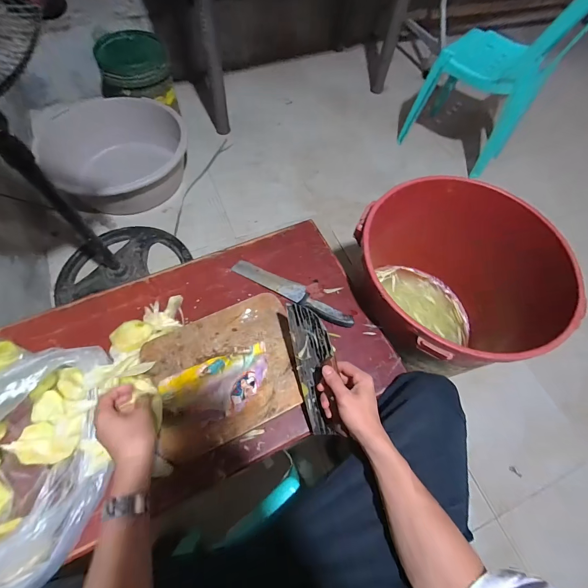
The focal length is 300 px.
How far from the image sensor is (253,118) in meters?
1.619

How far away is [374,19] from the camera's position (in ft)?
5.974

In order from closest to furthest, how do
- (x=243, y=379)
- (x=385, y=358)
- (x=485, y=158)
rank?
(x=243, y=379)
(x=385, y=358)
(x=485, y=158)

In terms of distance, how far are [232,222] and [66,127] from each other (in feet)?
2.569

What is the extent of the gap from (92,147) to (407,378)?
1583 millimetres

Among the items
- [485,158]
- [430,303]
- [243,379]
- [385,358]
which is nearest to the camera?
[243,379]

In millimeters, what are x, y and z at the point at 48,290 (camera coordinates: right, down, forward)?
(-881, -13, 1091)

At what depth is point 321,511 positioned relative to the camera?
0.453 m

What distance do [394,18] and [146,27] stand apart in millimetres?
1223

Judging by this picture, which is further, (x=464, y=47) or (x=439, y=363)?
(x=464, y=47)

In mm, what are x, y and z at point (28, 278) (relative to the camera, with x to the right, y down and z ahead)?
(-887, -51, 1016)

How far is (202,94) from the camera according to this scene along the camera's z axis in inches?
66.33

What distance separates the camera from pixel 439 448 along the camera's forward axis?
50.2 cm

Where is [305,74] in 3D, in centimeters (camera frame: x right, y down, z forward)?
(6.6, -129.7, 180.1)

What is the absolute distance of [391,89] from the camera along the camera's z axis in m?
1.806

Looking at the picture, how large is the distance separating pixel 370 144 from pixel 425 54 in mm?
781

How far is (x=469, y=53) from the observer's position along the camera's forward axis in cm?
128.4

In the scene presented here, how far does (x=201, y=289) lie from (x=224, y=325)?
11.9 centimetres

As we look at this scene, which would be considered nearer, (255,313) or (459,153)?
(255,313)

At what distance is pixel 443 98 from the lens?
5.381ft

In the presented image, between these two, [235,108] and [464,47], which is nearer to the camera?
[464,47]

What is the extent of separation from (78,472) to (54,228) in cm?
112.6

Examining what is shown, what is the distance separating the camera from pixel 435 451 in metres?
0.502
